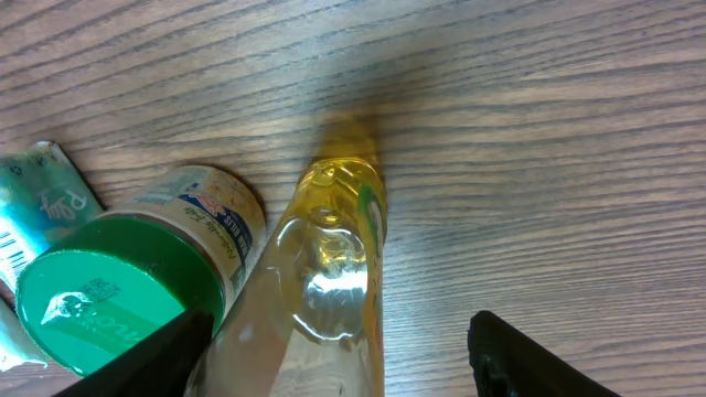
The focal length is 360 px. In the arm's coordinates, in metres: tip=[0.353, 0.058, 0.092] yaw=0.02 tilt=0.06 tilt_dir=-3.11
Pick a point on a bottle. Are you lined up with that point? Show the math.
Bottle: pixel (320, 257)
Going straight down, the gripper lands at: (361, 184)
Offset right in the picture ≈ -0.010 m
Offset up in the picture ≈ 0.010 m (measured parallel to the ground, though from here the point appears below the landing spot)
Picture right, in the arm's axes = (cos(yaw), sin(yaw)) = (cos(0.02), sin(0.02)) = (1.000, 0.020)
Picture up, in the arm's axes = (-sin(yaw), cos(yaw)) = (-0.020, 1.000)
Move = offset right × picture right + offset up × picture up = -0.010 × (1.000, 0.020) + 0.010 × (-0.020, 1.000) = (-0.010, 0.010) m
Target = tip + move = (0.353, 0.058) + (-0.010, 0.010) = (0.343, 0.068) m
Length of the move = √((-0.010)² + 0.010²) = 0.014 m
Lined up (within 0.02 m)? 0.014 < 0.02, so yes
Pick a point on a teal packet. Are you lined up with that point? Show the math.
Teal packet: pixel (50, 204)
Going straight down, the gripper lands at: (361, 184)
Offset right in the picture ≈ -0.149 m
Offset up in the picture ≈ -0.004 m
Picture right, in the arm's axes = (cos(yaw), sin(yaw)) = (cos(0.02), sin(0.02)) = (1.000, 0.020)
Picture up, in the arm's axes = (-sin(yaw), cos(yaw)) = (-0.020, 1.000)
Move = offset right × picture right + offset up × picture up = -0.149 × (1.000, 0.020) + (-0.004) × (-0.020, 1.000) = (-0.149, -0.007) m
Target = tip + move = (0.353, 0.058) + (-0.149, -0.007) = (0.204, 0.051) m
Length of the move = √((-0.149)² + (-0.007)²) = 0.149 m
Lined up (within 0.02 m)? 0.149 ≥ 0.02, so no
